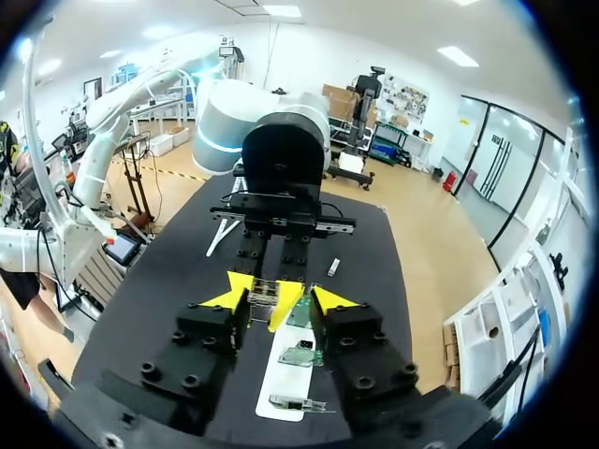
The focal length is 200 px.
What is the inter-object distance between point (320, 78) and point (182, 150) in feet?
9.79

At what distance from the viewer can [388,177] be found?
297.0 cm

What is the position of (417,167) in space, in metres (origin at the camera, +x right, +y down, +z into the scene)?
(2.978, -1.143, 3.682)

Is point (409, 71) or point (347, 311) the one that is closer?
point (347, 311)

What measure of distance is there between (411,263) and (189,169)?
270.1cm

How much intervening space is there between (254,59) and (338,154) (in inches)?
113.43

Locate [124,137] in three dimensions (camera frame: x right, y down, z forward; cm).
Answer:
(-112.0, -56.3, 94.0)

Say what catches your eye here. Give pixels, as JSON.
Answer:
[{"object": "module", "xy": [265, 293]}]

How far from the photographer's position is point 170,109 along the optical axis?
3.79 m

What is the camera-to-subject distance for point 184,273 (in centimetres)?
39.2

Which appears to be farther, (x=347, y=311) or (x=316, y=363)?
(x=316, y=363)

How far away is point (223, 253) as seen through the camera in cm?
45.8

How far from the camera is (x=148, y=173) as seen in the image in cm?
208.6

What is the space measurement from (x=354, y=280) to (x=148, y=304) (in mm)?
479

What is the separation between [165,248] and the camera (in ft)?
1.41

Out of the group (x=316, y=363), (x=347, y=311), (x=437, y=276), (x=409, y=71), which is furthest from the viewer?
(x=409, y=71)

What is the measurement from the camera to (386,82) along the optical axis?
9.882ft

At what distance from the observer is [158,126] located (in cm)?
352.3
